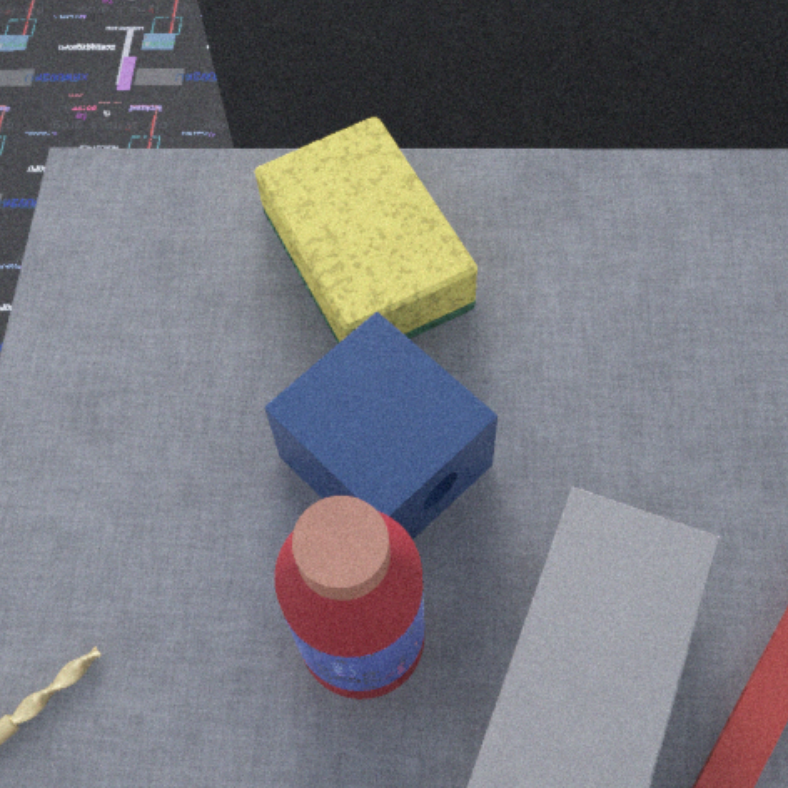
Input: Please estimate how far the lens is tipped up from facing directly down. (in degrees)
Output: ~27°
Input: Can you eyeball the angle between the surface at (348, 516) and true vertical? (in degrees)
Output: ~90°
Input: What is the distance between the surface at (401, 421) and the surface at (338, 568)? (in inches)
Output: ~4.1 inches
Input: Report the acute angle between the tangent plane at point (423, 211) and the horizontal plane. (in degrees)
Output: ~1°
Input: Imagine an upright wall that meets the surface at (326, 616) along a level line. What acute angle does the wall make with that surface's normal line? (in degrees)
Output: ~62°
